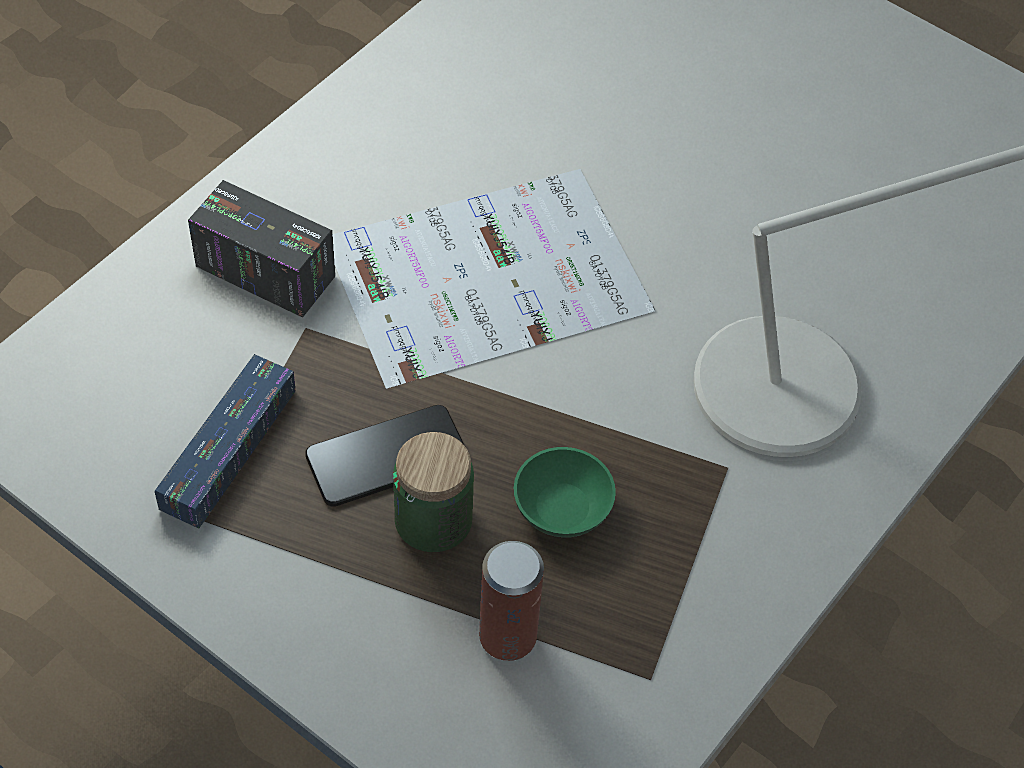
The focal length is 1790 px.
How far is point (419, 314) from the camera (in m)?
1.856
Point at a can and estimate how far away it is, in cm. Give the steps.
Position in the image: (510, 600)
Opposite edges: (481, 599), (540, 602)
Size in the image = √((540 - 481)² + (602 - 599)²) = 59 px
Real size ≈ 5.1 cm
Distance from the camera = focal length × real size / size in the image = 1790 × 5.1 / 59 = 154.7 cm
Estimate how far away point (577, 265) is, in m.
1.901
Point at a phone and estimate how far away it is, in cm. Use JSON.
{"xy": [370, 454], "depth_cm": 174.5}
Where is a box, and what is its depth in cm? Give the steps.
Position in the image: (262, 248)
Opposite edges: (193, 214), (331, 280)
Size in the image = √((331 - 193)² + (280 - 214)²) = 153 px
Real size ≈ 15.6 cm
Distance from the camera = focal length × real size / size in the image = 1790 × 15.6 / 153 = 182.5 cm
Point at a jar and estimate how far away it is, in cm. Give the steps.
Position in the image: (433, 492)
Opposite edges: (394, 492), (472, 492)
Size in the image = 472 - 394 = 78 px
Real size ≈ 7.1 cm
Distance from the camera = focal length × real size / size in the image = 1790 × 7.1 / 78 = 162.9 cm
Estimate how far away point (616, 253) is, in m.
1.913
